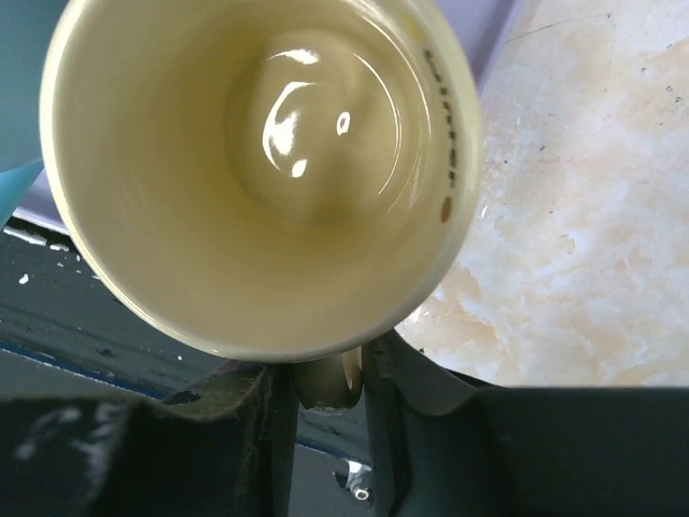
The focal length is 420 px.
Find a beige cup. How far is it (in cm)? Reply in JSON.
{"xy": [258, 162], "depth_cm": 12.8}
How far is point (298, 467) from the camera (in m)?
0.22
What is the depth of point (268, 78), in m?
0.12
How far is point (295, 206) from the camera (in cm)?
13.0
